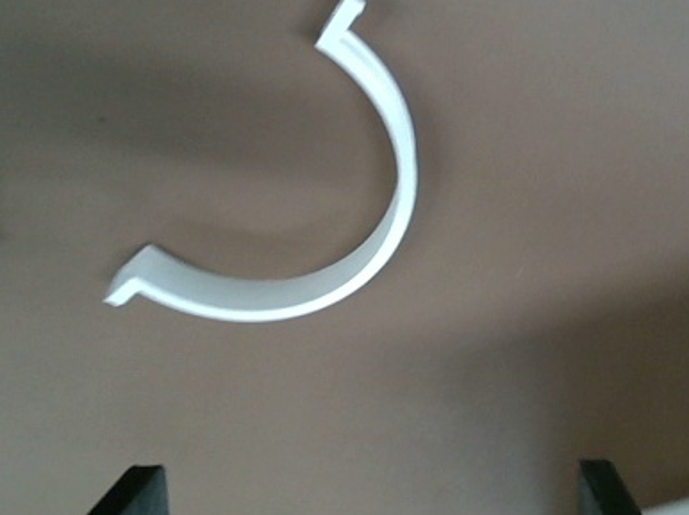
distance to pixel [655, 403] minus distance to pixel [675, 122] - 97 millimetres
depth to pixel [397, 214] - 319 millimetres
depth at pixel [136, 236] - 354 millimetres
which farther pixel [136, 259] or pixel [9, 433] - Pixel [9, 433]
